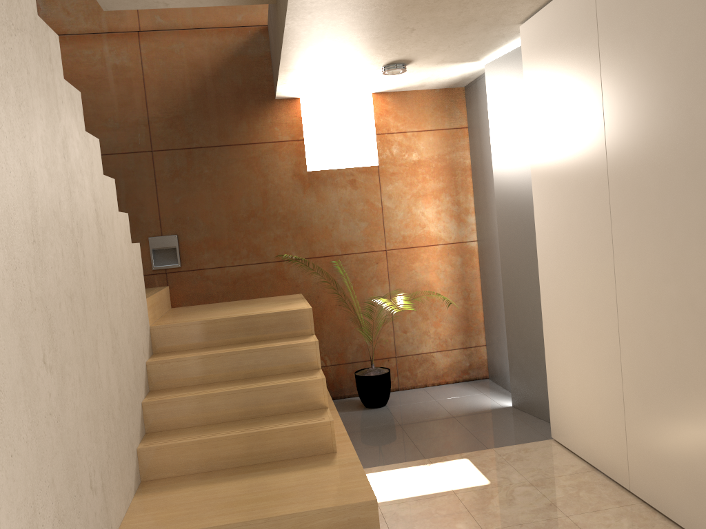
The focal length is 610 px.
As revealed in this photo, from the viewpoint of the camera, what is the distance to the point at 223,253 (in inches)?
195

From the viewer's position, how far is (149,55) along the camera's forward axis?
15.7 ft

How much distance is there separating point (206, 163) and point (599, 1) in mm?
3149

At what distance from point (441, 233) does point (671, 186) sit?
284 centimetres

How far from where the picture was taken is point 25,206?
2.02 meters

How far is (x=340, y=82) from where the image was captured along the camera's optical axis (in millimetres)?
4596

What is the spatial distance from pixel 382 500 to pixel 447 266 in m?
2.51

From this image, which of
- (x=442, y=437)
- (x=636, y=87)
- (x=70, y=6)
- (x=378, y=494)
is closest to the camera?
(x=636, y=87)

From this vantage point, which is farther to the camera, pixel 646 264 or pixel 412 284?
pixel 412 284

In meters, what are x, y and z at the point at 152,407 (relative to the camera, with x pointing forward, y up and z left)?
(3.46, -0.81, 1.14)

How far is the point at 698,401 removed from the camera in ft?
7.89

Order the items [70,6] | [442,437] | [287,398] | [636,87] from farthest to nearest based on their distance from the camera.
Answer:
[70,6], [442,437], [287,398], [636,87]

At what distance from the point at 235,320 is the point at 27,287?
82.0 inches

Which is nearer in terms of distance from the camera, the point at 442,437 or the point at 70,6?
the point at 442,437

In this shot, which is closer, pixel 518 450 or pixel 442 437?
pixel 518 450

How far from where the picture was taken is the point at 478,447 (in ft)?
12.5

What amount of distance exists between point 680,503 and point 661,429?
0.31 metres

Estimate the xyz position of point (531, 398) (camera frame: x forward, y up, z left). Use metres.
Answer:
(4.28, -0.94, -1.25)

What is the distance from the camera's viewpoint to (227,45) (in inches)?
192

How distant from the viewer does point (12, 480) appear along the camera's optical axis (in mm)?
1703

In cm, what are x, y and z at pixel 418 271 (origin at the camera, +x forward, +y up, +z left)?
(521, -6, -55)

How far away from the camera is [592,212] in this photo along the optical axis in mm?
3017

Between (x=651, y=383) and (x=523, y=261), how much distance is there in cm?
160
